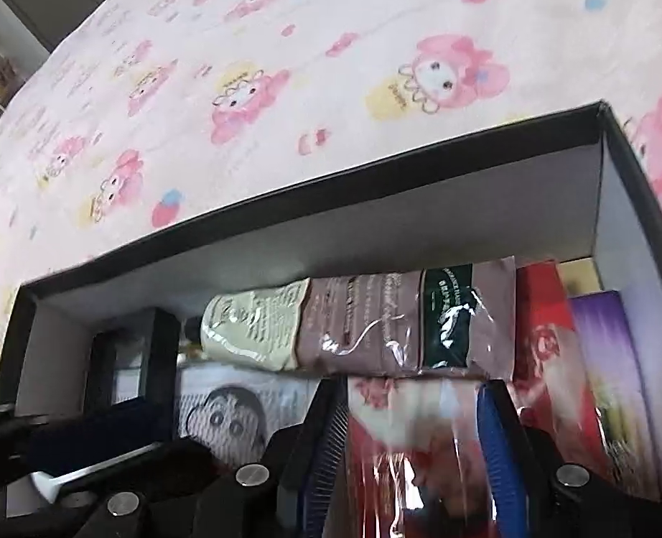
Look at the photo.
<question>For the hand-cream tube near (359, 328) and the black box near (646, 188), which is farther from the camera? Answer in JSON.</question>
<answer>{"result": "hand-cream tube"}</answer>
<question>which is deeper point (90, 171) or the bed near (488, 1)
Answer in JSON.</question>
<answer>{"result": "point (90, 171)"}</answer>
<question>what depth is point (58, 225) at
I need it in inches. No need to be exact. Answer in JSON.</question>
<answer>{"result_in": 16}</answer>
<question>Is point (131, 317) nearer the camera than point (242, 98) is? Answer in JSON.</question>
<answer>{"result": true}</answer>
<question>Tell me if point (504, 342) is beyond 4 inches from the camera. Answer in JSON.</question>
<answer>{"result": true}</answer>
